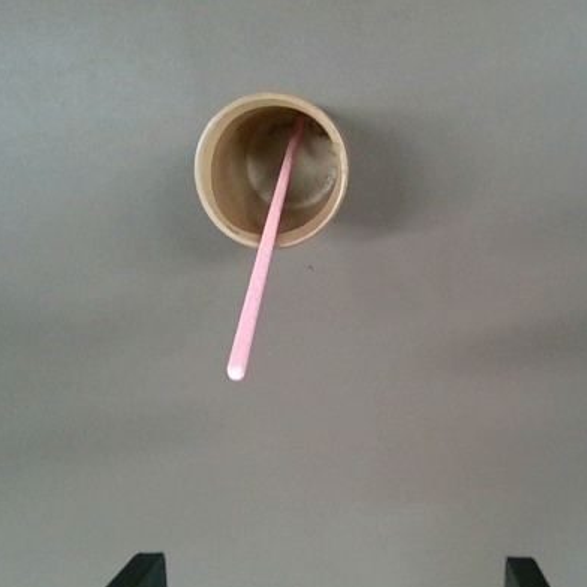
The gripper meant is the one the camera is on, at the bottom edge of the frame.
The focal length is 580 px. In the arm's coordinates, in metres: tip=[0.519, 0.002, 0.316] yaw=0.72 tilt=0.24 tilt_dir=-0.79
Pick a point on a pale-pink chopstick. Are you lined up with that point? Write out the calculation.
Pale-pink chopstick: at (258, 282)
Spot straight below the gripper: (354, 296)
Offset right in the picture ≈ -0.046 m
Offset up in the picture ≈ 0.047 m
Picture right, in the arm's axes = (cos(yaw), sin(yaw)) = (cos(0.72), sin(0.72)) = (0.752, 0.659)
Picture up, in the arm's axes = (-sin(yaw), cos(yaw)) = (-0.659, 0.752)
Move = offset right × picture right + offset up × picture up = -0.046 × (0.752, 0.659) + 0.047 × (-0.659, 0.752) = (-0.066, 0.005) m
New position = tip + move = (0.519, 0.002) + (-0.066, 0.005) = (0.453, 0.007) m
Distance to move = √((-0.066)² + 0.005²) = 0.066 m
Lined up (within 0.02 m)? 0.066 ≥ 0.02, so no
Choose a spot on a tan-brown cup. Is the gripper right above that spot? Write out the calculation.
Tan-brown cup: at (237, 174)
Spot straight below the gripper: (354, 296)
Offset right in the picture ≈ -0.075 m
Offset up in the picture ≈ 0.096 m
Picture right, in the arm's axes = (cos(yaw), sin(yaw)) = (cos(0.72), sin(0.72)) = (0.752, 0.659)
Picture up, in the arm's axes = (-sin(yaw), cos(yaw)) = (-0.659, 0.752)
Move = offset right × picture right + offset up × picture up = -0.075 × (0.752, 0.659) + 0.096 × (-0.659, 0.752) = (-0.120, 0.023) m
New position = tip + move = (0.519, 0.002) + (-0.120, 0.023) = (0.399, 0.025) m
Distance to move = √((-0.120)² + 0.023²) = 0.122 m
Lined up (within 0.02 m)? 0.122 ≥ 0.02, so no
